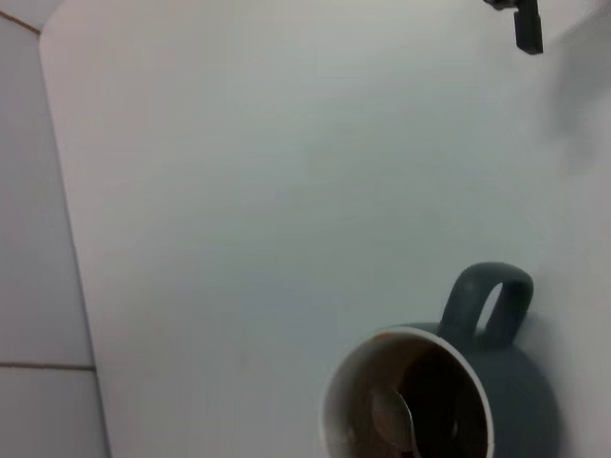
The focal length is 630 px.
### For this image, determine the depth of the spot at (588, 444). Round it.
I'd say 29 centimeters.

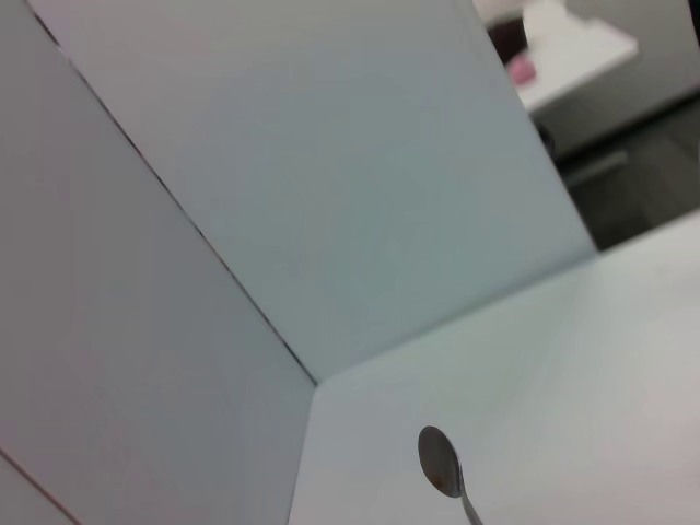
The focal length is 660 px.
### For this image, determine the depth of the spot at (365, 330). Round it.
I'd say 84 centimeters.

